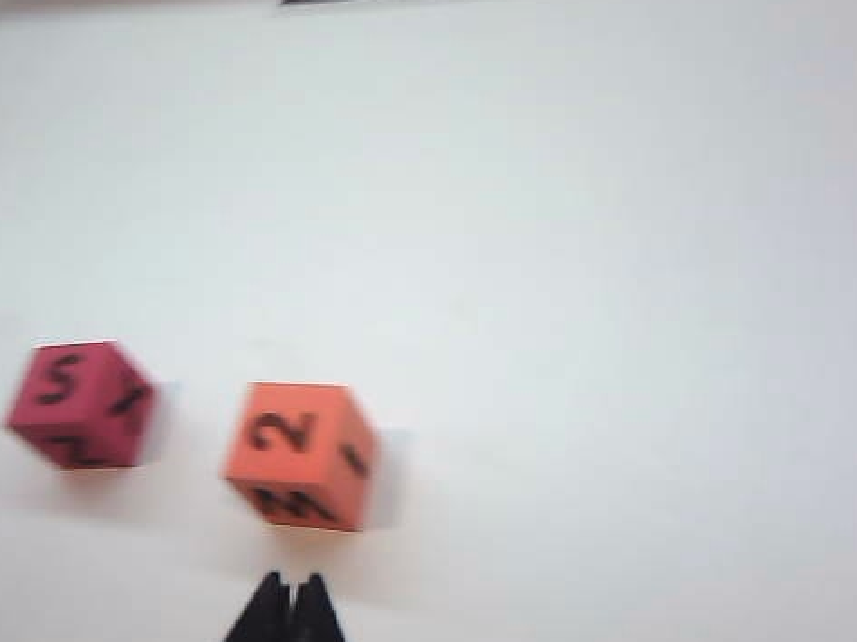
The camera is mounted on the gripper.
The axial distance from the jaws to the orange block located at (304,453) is 0.209 meters.
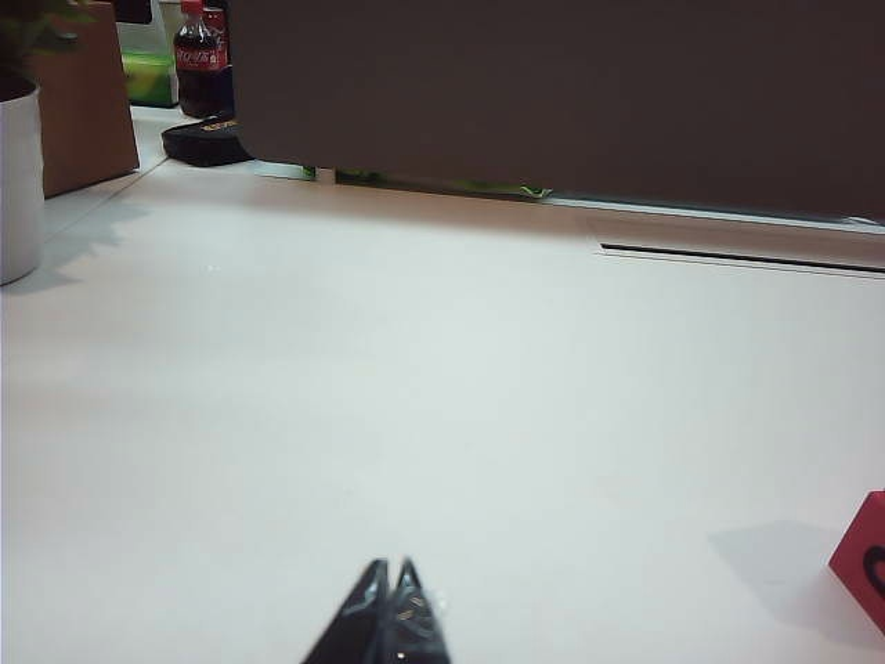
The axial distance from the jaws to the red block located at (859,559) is 0.146 meters.
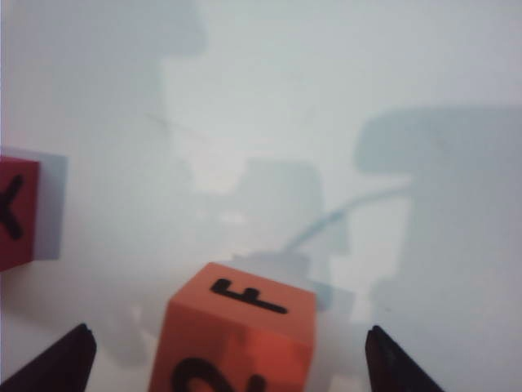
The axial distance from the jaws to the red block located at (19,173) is 0.087 meters.
